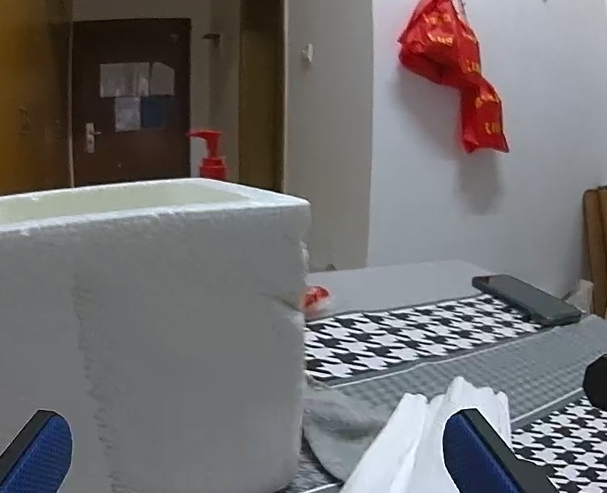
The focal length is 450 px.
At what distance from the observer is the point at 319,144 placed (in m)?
1.81

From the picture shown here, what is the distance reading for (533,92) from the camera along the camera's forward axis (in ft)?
5.54

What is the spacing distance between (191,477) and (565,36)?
91.41 inches

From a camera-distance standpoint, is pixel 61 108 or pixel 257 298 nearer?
pixel 257 298

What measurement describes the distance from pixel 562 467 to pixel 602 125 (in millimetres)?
2367

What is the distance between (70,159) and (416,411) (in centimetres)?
374.1

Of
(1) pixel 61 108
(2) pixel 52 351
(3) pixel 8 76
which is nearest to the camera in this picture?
(2) pixel 52 351

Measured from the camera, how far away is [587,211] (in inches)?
77.99

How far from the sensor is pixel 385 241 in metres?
1.54

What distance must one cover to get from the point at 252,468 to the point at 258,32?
2.82 m

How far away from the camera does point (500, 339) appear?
43.3 cm

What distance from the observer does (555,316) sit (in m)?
0.47

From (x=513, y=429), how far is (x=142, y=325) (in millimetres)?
265

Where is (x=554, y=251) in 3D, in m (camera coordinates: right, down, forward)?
(1.225, 0.001, 1.950)

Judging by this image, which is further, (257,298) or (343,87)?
(343,87)

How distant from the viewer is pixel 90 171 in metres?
3.41

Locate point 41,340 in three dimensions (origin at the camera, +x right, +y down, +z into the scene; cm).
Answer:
(-9.5, 3.3, 14.1)

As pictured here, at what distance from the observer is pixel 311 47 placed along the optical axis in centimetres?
179.1

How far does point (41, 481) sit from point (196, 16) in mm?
4047

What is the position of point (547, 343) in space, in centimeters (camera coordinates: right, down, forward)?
(26.2, 9.6, 41.9)

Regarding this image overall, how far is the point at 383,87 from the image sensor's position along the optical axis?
1.41m

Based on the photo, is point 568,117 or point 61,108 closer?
point 568,117

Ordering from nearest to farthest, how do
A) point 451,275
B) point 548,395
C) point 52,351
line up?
1. point 52,351
2. point 548,395
3. point 451,275
